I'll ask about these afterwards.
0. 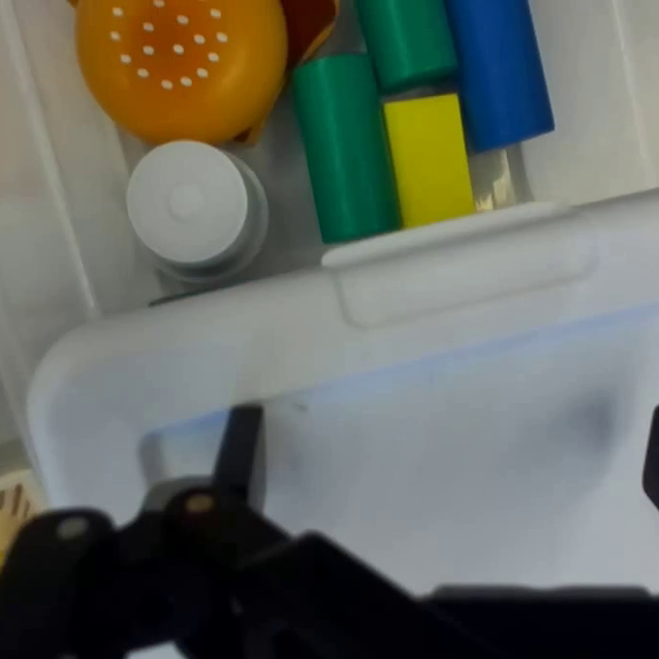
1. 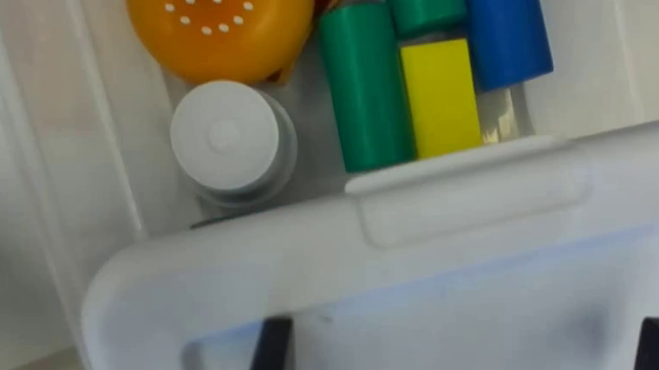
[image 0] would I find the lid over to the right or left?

left

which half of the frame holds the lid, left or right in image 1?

left

